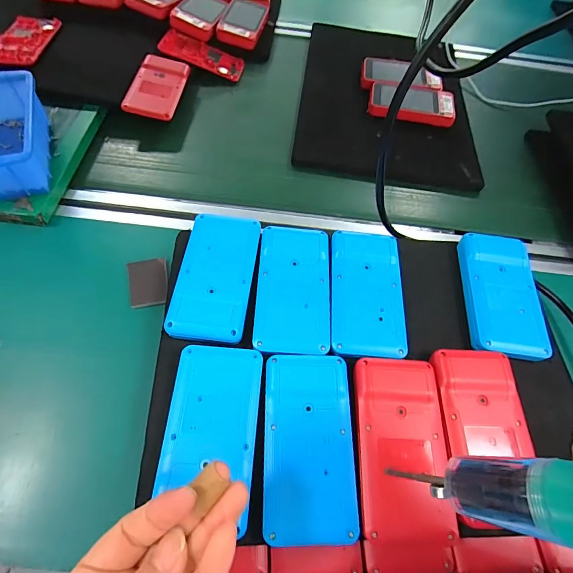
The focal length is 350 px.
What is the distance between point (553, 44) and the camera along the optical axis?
31.12 inches

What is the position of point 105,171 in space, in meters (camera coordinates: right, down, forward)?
(-0.221, -0.140, 0.429)

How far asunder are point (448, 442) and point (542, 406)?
0.10 m

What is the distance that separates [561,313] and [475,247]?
126mm

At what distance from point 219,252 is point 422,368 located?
0.19 metres

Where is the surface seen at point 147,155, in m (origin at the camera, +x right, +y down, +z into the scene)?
(-0.177, -0.167, 0.449)

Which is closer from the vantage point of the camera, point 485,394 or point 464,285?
point 485,394

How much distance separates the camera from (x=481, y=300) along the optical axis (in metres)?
0.31

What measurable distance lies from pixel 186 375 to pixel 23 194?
281 mm

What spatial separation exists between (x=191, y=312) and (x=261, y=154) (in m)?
0.27

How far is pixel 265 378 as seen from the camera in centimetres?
26.4

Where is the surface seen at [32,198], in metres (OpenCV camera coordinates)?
(-0.267, -0.092, 0.370)

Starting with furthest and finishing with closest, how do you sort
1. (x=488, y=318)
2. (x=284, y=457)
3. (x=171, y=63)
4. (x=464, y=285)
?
(x=171, y=63) > (x=464, y=285) > (x=488, y=318) > (x=284, y=457)

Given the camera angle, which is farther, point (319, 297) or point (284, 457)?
point (319, 297)

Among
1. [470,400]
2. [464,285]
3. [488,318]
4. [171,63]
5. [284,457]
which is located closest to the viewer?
[284,457]

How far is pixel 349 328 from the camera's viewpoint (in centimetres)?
28.9

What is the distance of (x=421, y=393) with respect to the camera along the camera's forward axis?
0.26 metres

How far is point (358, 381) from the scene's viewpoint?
0.879 feet

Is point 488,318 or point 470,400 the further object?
point 488,318

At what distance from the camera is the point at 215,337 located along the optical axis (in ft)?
0.90

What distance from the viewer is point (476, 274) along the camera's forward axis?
326 millimetres

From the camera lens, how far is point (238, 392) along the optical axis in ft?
0.84

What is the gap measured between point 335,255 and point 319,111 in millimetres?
293
